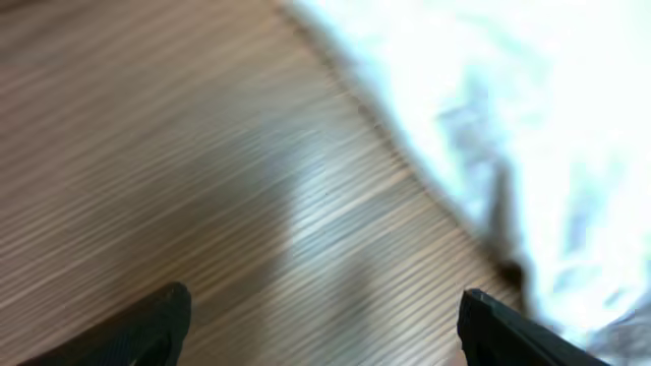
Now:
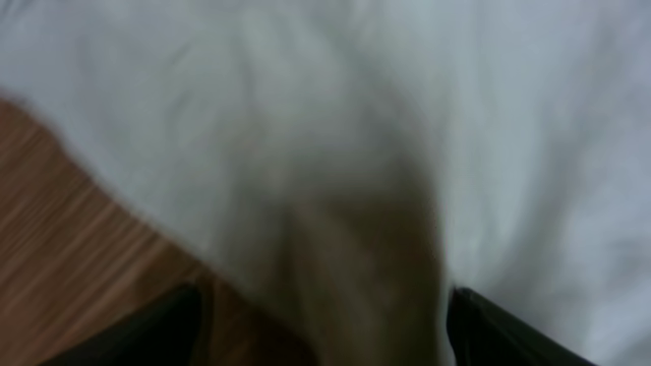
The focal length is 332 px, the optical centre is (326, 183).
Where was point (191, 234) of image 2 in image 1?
[420, 173]
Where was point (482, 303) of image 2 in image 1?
on the gripper
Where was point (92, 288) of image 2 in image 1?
[351, 193]
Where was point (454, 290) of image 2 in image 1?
on the gripper
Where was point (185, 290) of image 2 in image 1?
on the gripper
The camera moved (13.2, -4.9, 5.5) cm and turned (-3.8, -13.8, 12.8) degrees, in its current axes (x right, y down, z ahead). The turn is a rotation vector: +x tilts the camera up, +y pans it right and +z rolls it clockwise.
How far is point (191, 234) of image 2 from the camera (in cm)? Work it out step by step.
Match in image 1: (420, 173)
Lens distortion: small
Corrected for the turn = (420, 173) rotated by (3.8, 13.8, -12.8) degrees = (507, 116)
Parallax in x = 507 − 191 = 316 px
Pixels from centre = 507 − 326 = 181 px
Depth = (focal length × move right − pixels from centre × move ahead) / parallax = (332 × 13.2 − 181 × 5.5) / 316 = (4382.4 − 995.5) / 316 = 3386.9 / 316 = 10.7 cm
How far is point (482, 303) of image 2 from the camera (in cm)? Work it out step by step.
Match in image 1: it moves with the camera, so can't triangulate
Depth ≈ 8.0 cm
